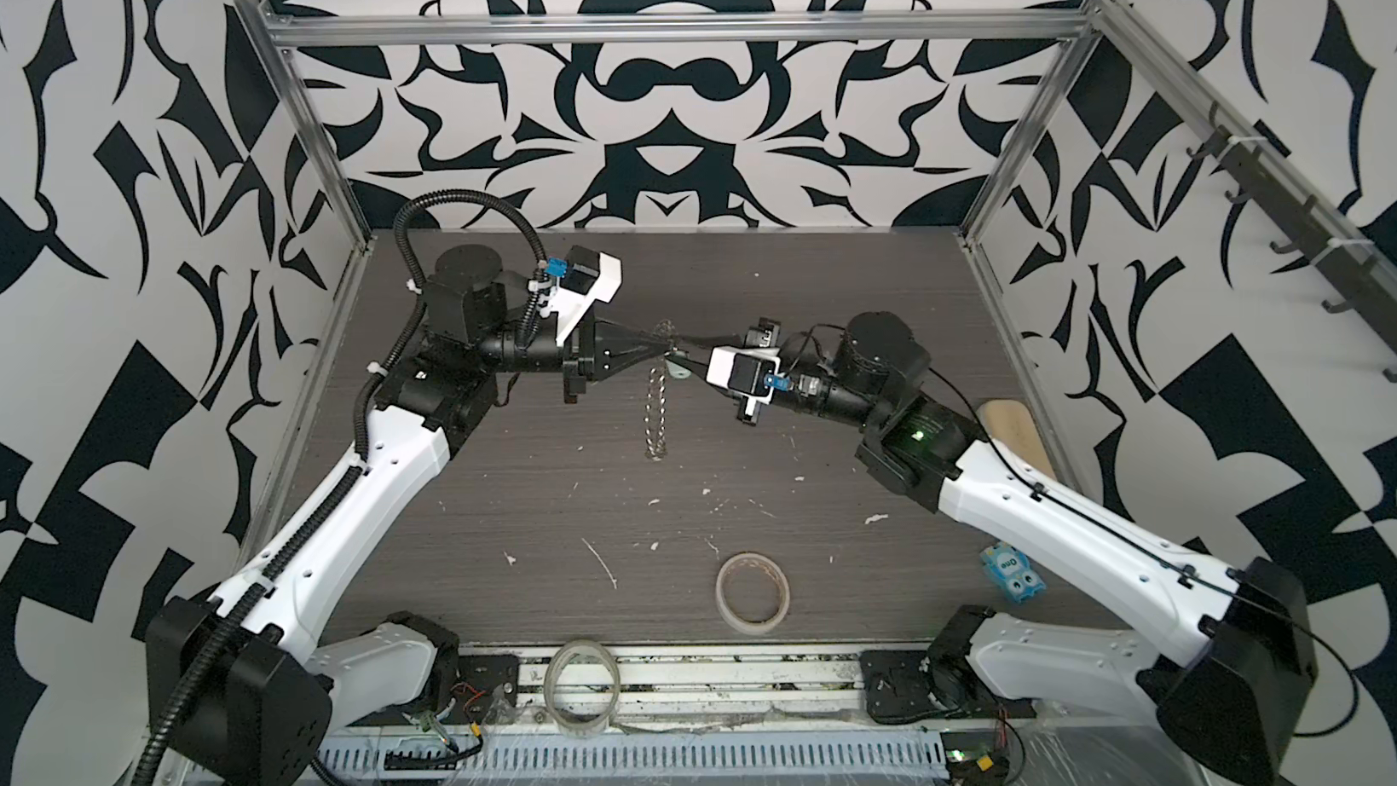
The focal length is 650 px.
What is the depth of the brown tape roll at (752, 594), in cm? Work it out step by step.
Physical size ≈ 10.0 cm
Opposite edges: (713, 594), (790, 594)
Size in pixels = 790 − 713 = 77 px
Depth = focal length × physical size / size in pixels = 650 × 10.0 / 77 = 84.4 cm
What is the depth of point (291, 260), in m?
1.051
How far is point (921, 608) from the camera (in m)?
0.819
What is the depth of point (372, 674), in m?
0.554
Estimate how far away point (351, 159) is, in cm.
114.4
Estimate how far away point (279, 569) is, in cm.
42.1
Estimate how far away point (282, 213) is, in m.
1.026
